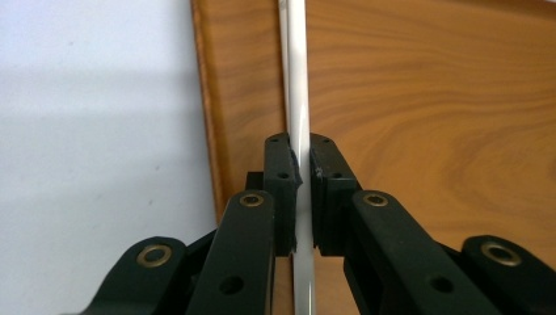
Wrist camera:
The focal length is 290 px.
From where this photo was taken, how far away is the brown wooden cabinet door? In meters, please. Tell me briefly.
Approximately 0.171 metres.
